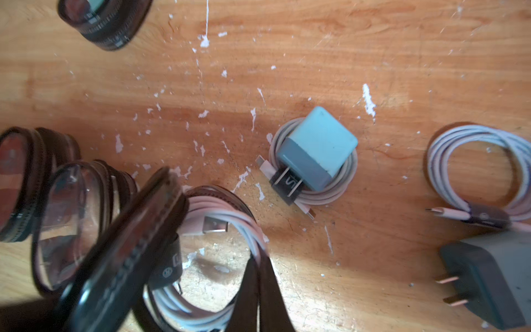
- How wide should I open the fingers to get around the teal cube adapter @ (316,149)?
- Approx. 46 millimeters.
- Depth of the teal cube adapter @ (316,149) from the viewer?
- Approx. 131 millimeters.
